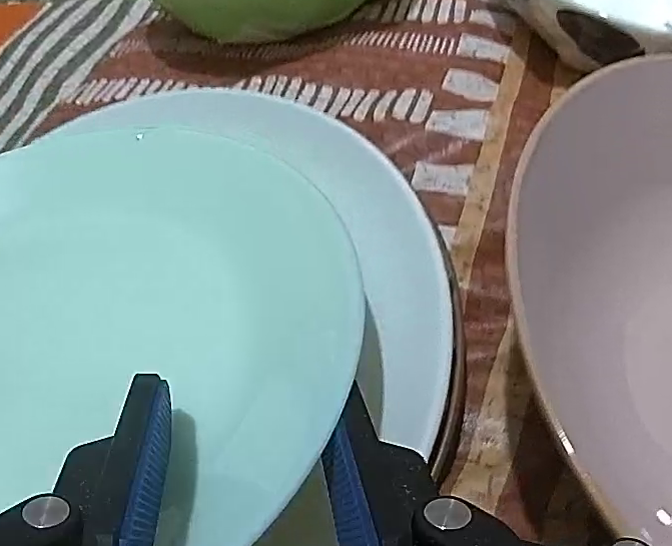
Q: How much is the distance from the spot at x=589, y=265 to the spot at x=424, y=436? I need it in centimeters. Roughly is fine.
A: Just about 6 cm.
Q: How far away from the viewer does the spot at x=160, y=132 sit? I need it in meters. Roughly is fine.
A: Close to 0.17 m.
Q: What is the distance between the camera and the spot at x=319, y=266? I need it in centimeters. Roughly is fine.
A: Close to 13 cm.
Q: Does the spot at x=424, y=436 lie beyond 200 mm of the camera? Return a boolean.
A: False
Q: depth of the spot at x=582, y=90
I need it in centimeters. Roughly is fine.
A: About 14 cm.
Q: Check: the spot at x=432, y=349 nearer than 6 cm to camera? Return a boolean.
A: False
